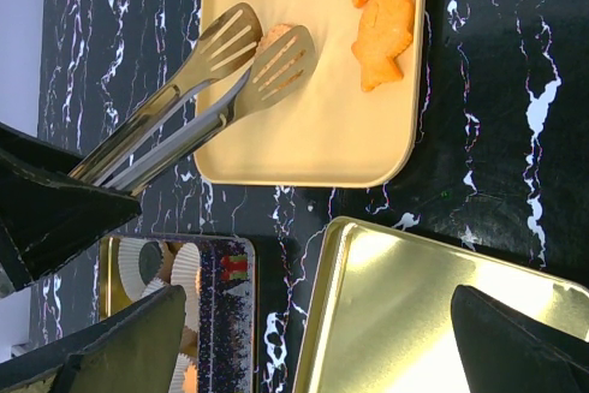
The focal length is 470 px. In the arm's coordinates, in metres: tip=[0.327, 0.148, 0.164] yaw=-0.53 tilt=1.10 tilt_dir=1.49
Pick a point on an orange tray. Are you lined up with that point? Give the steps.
Orange tray: pixel (317, 134)
Going straight down, the gripper lands at: (492, 278)
Error right in the image ≈ -0.123 m
Error up in the image ≈ 0.103 m
Image right, in the arm's axes = (cos(yaw), sin(yaw)) = (cos(-0.53), sin(-0.53)) = (0.863, -0.506)
Image up, in the arm's axes = (-sin(yaw), cos(yaw)) = (0.506, 0.863)
Move = error right × image right + error up × image up = -0.123 × (0.863, -0.506) + 0.103 × (0.506, 0.863) = (-0.054, 0.151) m
New position = tip + move = (0.327, 0.148) + (-0.054, 0.151) = (0.273, 0.299) m
Distance to move = √((-0.054)² + 0.151²) = 0.160 m
Lined up (within 0.02 m)? 0.160 ≥ 0.02, so no
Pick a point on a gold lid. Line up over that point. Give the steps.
Gold lid: pixel (438, 386)
Going straight down, the gripper lands at: (492, 278)
Error right in the image ≈ -0.036 m
Error up in the image ≈ -0.067 m
Image right, in the arm's axes = (cos(yaw), sin(yaw)) = (cos(-0.53), sin(-0.53)) = (0.863, -0.506)
Image up, in the arm's axes = (-sin(yaw), cos(yaw)) = (0.506, 0.863)
Move = error right × image right + error up × image up = -0.036 × (0.863, -0.506) + (-0.067) × (0.506, 0.863) = (-0.065, -0.040) m
New position = tip + move = (0.327, 0.148) + (-0.065, -0.040) = (0.262, 0.108) m
Distance to move = √((-0.065)² + (-0.040)²) = 0.076 m
Lined up already (within 0.02 m)? 0.076 ≥ 0.02, so no
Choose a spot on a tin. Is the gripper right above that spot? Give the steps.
Tin: pixel (224, 350)
Going straight down, the gripper lands at: (492, 278)
Error right in the image ≈ -0.199 m
Error up in the image ≈ -0.058 m
Image right, in the arm's axes = (cos(yaw), sin(yaw)) = (cos(-0.53), sin(-0.53)) = (0.863, -0.506)
Image up, in the arm's axes = (-sin(yaw), cos(yaw)) = (0.506, 0.863)
Move = error right × image right + error up × image up = -0.199 × (0.863, -0.506) + (-0.058) × (0.506, 0.863) = (-0.201, 0.051) m
New position = tip + move = (0.327, 0.148) + (-0.201, 0.051) = (0.126, 0.199) m
Distance to move = √((-0.201)² + 0.051²) = 0.207 m
Lined up (within 0.02 m)? 0.207 ≥ 0.02, so no
